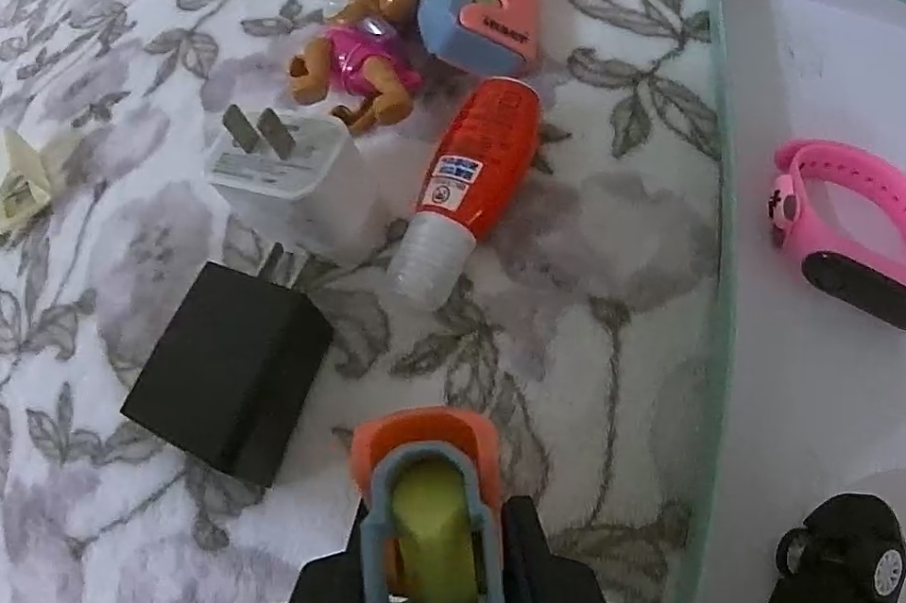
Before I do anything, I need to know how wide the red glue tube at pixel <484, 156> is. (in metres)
About 0.024 metres across.

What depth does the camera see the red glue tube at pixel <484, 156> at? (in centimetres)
About 15.6 centimetres from the camera.

